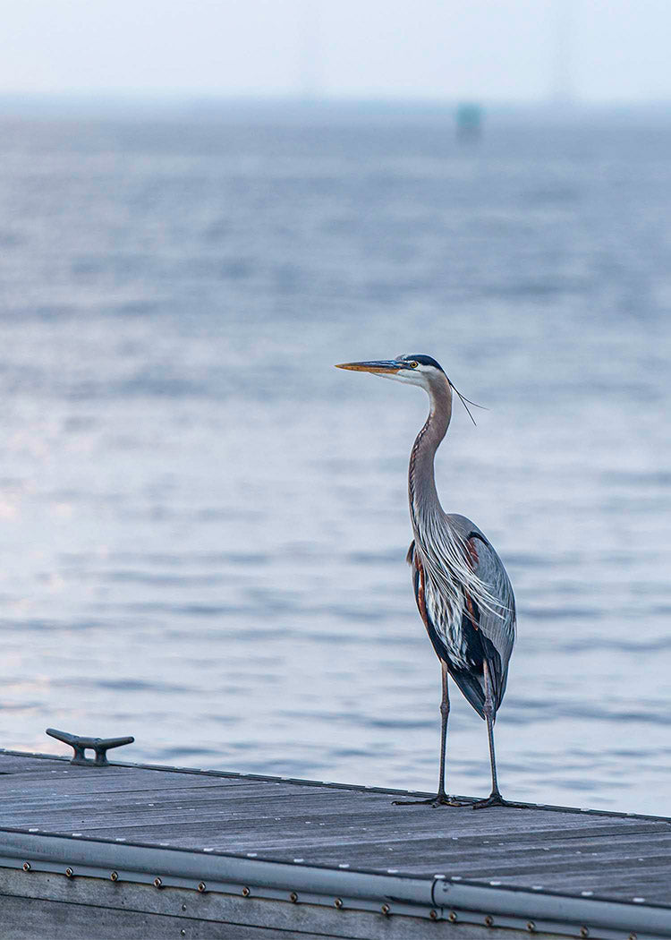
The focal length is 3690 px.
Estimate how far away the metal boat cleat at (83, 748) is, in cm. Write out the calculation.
Edges: (45, 732), (134, 741)
Physical size ≈ 37.6 cm
Apparent size = sqrt((134 - 45)^2 + (741 - 732)^2) = 89 px
Depth = focal length * physical size / apparent size = 3690 * 37.6 / 89 = 1558.9 cm
